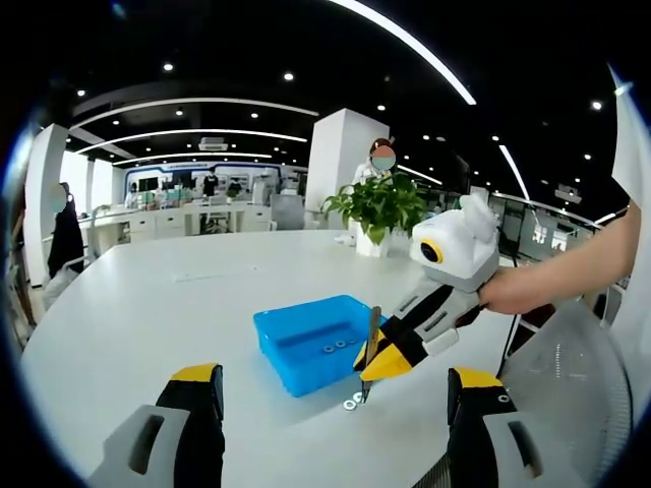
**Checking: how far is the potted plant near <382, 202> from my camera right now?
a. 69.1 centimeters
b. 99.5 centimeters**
a.

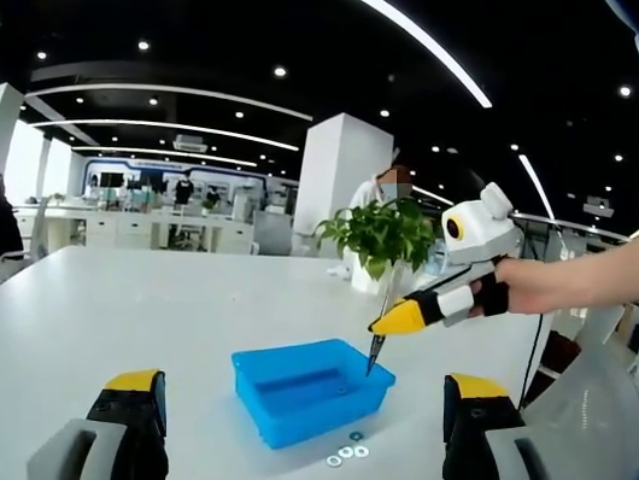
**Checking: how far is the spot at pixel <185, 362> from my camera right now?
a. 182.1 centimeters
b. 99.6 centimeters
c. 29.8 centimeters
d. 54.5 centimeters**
c.

